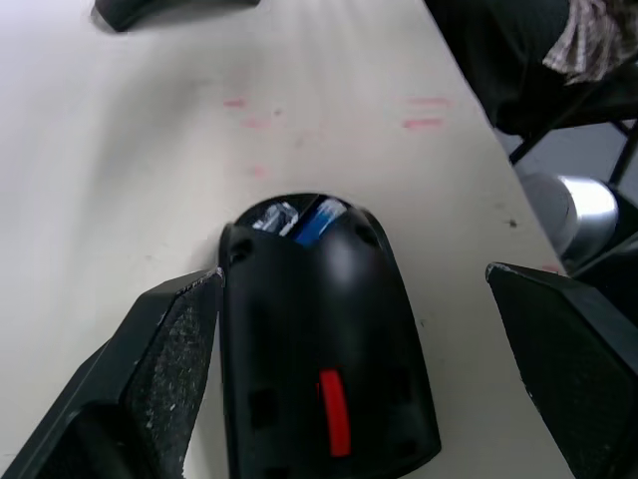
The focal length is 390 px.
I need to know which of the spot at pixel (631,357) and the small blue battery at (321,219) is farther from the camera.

The small blue battery at (321,219)

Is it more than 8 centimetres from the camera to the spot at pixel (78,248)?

Yes

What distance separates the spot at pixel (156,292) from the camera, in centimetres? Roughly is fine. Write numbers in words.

Seven centimetres

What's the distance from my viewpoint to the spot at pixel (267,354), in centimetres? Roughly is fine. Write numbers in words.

Eleven centimetres

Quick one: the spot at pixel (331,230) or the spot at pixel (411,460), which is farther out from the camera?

The spot at pixel (331,230)

